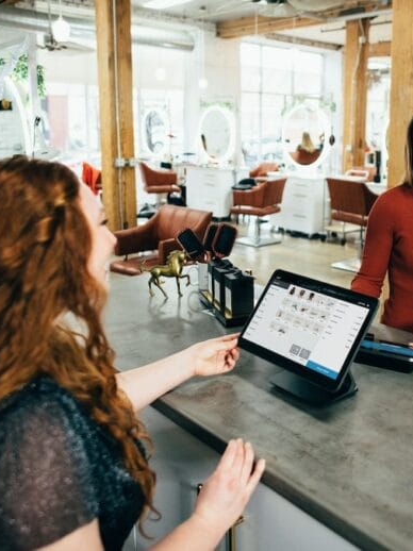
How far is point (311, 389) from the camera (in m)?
1.566
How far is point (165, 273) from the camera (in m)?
2.523
